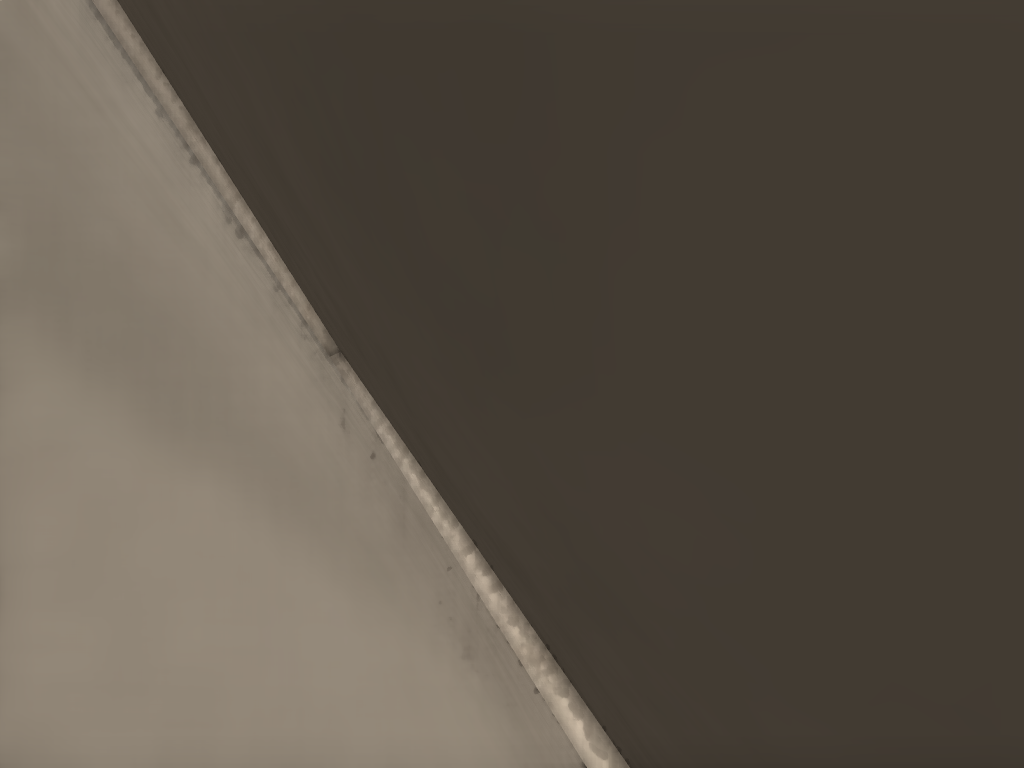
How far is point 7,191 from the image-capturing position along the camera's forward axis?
8.9cm

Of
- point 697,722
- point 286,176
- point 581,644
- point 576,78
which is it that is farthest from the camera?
point 581,644

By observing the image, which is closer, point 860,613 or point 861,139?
point 861,139

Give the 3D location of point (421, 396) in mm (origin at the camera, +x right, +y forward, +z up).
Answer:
(-113, 472, -16)

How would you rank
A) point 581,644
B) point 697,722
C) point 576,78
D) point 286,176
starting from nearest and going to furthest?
point 576,78 < point 697,722 < point 286,176 < point 581,644

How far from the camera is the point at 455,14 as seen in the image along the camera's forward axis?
0.270 feet

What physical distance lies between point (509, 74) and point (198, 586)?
116 mm

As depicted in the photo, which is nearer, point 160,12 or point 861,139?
point 861,139

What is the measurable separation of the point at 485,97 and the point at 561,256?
0.132 ft

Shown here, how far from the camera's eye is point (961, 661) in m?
0.07

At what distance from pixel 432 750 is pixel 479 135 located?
18.5 centimetres

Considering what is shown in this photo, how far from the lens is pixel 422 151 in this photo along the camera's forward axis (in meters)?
0.13

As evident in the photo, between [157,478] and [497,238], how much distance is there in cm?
10.2

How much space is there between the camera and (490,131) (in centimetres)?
9.4

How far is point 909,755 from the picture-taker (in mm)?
90

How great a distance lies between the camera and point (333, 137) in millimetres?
200

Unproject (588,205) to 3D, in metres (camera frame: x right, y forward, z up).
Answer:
(0.016, 0.080, 0.038)

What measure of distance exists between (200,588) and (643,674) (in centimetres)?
32.0

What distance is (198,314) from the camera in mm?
178

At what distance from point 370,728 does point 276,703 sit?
38mm

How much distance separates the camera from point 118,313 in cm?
10.3

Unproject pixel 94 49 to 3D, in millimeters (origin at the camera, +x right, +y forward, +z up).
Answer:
(-538, 486, 431)

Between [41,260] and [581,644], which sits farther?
[581,644]
